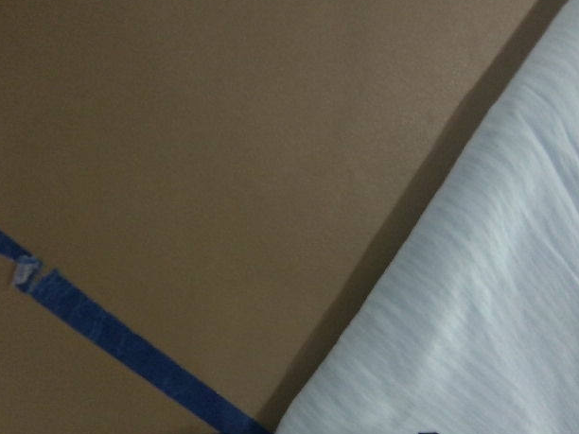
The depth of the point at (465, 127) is 16.9 cm.
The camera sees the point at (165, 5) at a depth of 13.2 cm.
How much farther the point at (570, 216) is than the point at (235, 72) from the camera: 4.7 cm.
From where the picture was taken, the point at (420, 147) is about 16.4 cm away.
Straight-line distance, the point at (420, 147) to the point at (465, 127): 2.2 cm.
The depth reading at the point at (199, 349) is 14.8 cm.
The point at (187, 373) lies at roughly 14.7 cm from the camera.
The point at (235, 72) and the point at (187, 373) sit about 10.0 cm from each other.
